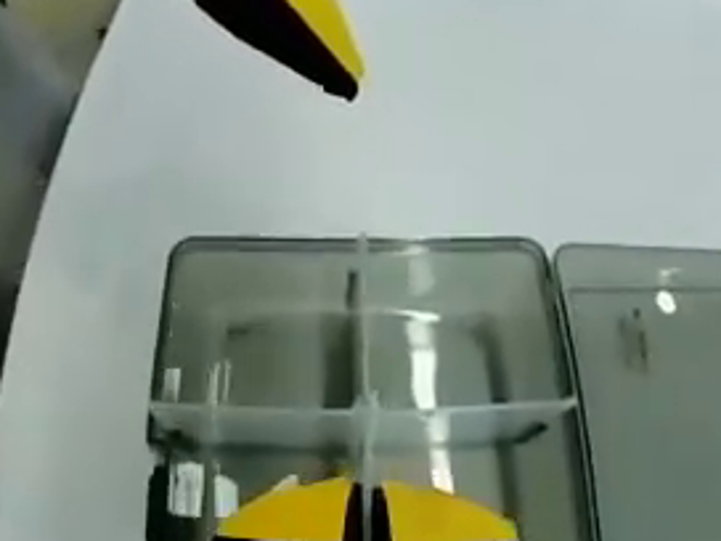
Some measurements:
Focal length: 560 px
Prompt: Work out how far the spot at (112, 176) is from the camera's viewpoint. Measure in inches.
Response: 9.1

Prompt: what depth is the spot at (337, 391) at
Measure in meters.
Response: 0.191

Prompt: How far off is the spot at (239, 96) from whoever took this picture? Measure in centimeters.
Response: 25.8

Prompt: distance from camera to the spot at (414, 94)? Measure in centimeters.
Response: 26.4

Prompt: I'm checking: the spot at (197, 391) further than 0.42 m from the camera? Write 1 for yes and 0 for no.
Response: 0

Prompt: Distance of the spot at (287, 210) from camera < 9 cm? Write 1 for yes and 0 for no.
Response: 0

